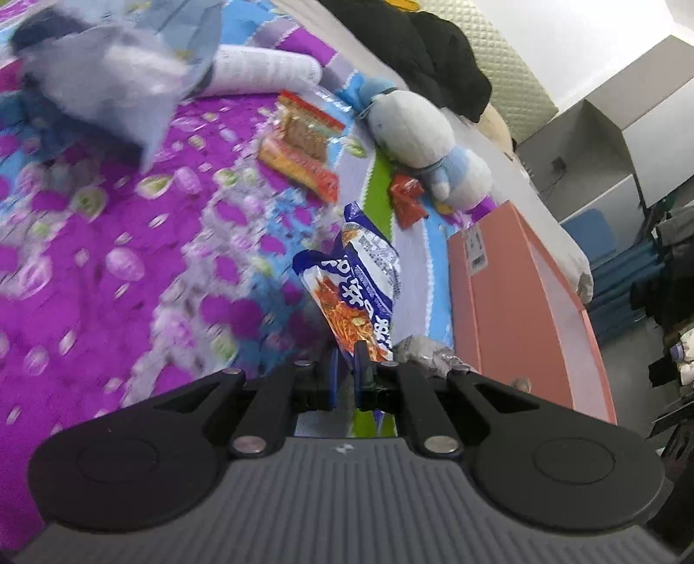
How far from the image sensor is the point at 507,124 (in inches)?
68.67

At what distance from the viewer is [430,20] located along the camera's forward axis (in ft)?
2.266

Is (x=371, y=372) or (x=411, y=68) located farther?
(x=411, y=68)

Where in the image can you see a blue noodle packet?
[360, 286]

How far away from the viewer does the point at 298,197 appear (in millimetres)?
298

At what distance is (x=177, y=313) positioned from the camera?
0.535ft

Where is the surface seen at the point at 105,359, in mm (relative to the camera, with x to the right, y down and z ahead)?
(-120, 43, 124)

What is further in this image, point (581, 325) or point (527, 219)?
point (527, 219)

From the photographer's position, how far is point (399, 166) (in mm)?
468

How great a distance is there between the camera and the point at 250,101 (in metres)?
0.322

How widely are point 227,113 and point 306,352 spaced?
0.791 ft

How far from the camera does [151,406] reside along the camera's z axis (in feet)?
0.218

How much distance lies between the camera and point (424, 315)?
33.3 centimetres

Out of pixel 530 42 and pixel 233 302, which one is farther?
pixel 530 42

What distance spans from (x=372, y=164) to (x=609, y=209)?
2.119 metres

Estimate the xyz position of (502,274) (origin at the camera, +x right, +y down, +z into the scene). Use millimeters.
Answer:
(179, 3, 344)

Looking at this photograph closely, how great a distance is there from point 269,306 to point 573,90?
2391 mm

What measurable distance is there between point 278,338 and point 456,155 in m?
0.392
